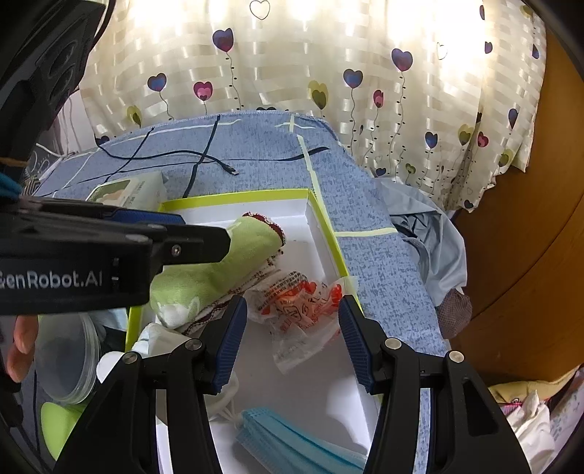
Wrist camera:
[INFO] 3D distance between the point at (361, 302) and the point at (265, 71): 478 mm
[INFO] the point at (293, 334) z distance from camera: 135 mm
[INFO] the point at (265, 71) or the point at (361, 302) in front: The point at (361, 302)
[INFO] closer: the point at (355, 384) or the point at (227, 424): The point at (227, 424)
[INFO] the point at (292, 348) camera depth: 131 mm
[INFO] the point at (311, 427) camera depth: 110 mm
